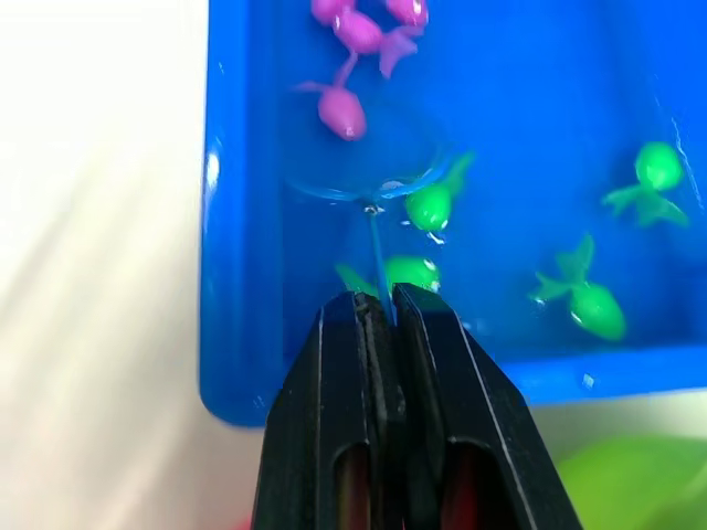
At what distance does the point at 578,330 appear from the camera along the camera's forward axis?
161mm

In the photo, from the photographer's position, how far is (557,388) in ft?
0.31

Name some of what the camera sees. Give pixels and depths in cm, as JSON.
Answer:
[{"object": "pink fish", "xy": [339, 109], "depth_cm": 16.8}, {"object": "green fish", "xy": [428, 207], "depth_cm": 16.2}]

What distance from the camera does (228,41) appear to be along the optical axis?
110 millimetres

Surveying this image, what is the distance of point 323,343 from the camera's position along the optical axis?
0.229ft

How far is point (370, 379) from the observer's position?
6.7 cm

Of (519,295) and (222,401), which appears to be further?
(519,295)

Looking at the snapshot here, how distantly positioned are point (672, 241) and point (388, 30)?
0.15m

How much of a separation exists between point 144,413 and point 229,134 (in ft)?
0.41

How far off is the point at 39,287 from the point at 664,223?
0.26 metres

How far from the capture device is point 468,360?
0.07 metres

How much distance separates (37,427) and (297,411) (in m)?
0.16

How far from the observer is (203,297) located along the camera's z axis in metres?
0.09

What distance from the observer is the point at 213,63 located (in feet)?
0.35

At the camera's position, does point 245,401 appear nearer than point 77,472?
Yes

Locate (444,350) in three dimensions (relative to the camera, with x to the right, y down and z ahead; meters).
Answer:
(0.014, 0.014, 0.067)

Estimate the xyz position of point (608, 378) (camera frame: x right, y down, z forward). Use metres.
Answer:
(0.058, 0.026, 0.097)
